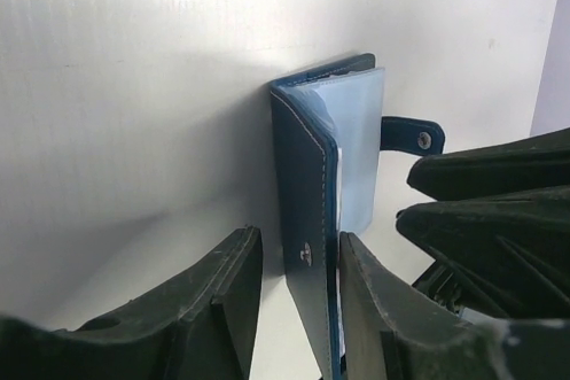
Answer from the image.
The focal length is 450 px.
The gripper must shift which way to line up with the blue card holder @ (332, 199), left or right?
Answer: right
